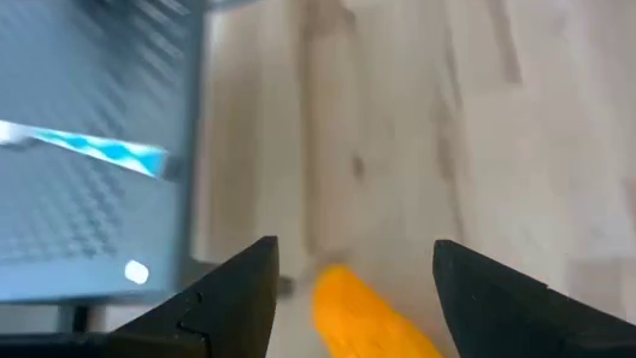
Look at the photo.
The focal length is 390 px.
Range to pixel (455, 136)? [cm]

Roughly 29.0 centimetres

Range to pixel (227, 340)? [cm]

Roughly 6.6 centimetres

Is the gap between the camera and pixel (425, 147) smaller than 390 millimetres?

Yes

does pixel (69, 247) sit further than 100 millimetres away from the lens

Yes

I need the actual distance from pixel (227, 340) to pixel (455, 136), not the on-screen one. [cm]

Roughly 26.0 centimetres

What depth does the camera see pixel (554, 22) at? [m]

Roughly 0.286 metres

